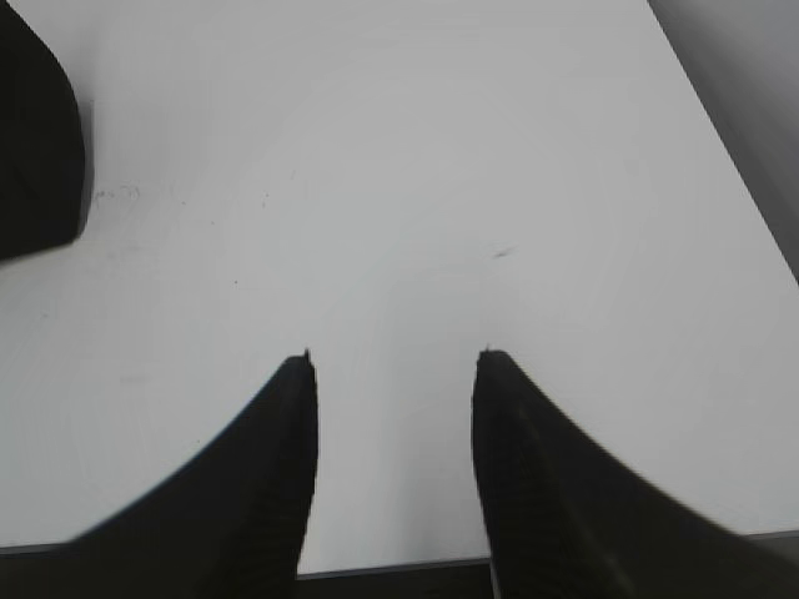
**Question:** Lateral shift needed to align the end effector with the bag at (38, 150)? Round it.
**Answer:** Left by 22 cm.

**Question:** Quick check: fingertips to the bag at (38, 150), along the approach axis, how far? Round it.
**Answer:** ~29 cm.

